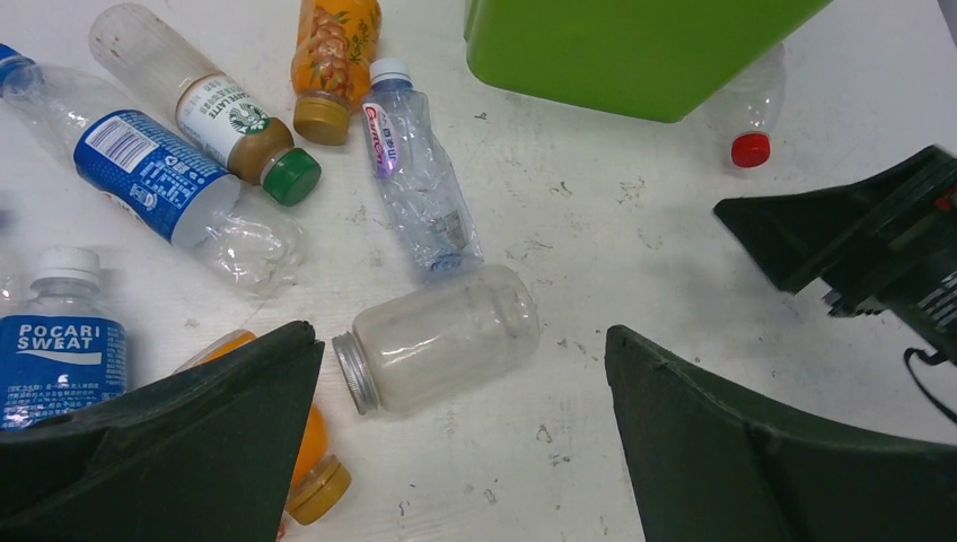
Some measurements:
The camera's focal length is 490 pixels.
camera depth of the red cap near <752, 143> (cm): 44.0
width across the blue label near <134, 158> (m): 0.077
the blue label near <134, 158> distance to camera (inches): 11.8
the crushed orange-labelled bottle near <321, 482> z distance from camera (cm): 28.8
